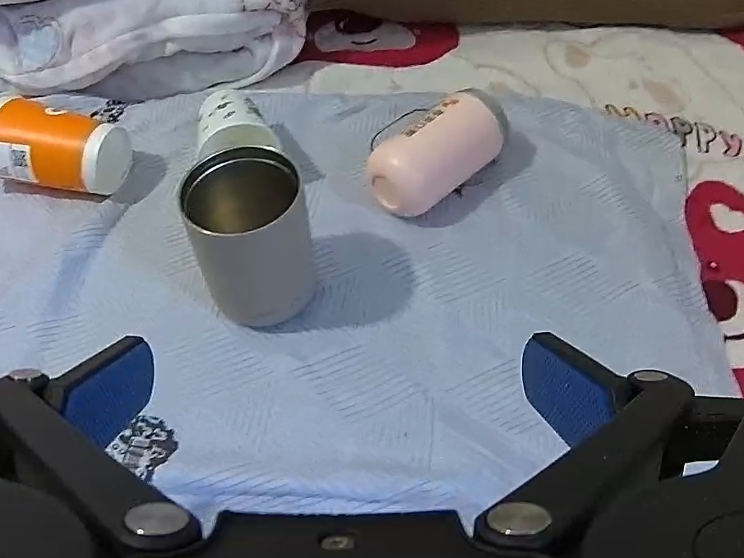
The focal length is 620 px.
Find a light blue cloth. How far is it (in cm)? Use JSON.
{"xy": [386, 399], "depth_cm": 37.2}
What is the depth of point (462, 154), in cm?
45.5
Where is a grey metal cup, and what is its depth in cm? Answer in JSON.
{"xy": [241, 199], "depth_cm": 37.5}
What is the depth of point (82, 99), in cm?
60.8
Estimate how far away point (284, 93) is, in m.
0.614
